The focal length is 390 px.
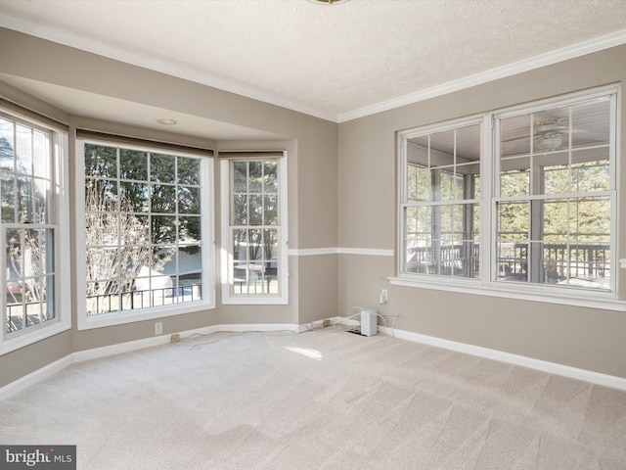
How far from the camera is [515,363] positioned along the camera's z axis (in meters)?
3.53

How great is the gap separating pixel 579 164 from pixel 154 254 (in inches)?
164

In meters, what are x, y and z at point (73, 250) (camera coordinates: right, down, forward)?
(-2.23, 0.14, 3.62)

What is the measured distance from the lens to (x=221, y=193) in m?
4.65

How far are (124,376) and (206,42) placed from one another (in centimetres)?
281

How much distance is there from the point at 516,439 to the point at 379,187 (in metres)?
2.96

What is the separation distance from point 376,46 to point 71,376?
3706 millimetres

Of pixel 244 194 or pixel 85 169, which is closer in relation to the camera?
pixel 85 169

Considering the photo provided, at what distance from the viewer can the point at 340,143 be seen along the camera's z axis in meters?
5.04

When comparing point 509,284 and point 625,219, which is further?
point 509,284

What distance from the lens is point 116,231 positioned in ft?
13.0

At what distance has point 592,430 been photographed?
2402 millimetres

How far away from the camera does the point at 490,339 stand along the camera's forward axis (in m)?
3.72

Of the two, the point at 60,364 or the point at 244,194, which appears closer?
the point at 60,364

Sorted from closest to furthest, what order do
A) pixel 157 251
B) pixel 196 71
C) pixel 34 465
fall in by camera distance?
pixel 34 465, pixel 196 71, pixel 157 251

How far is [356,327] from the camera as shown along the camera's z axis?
4801mm

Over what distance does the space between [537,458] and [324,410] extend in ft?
4.15

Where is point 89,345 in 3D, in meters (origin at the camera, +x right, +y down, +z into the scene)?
(-2.12, 1.04, 3.69)

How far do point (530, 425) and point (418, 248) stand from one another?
2231mm

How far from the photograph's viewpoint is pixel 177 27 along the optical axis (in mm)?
2846

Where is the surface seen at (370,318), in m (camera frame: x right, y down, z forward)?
(0.65, 0.96, 4.45)

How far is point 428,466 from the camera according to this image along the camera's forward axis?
2.05 m

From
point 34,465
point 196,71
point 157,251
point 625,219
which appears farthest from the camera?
point 157,251
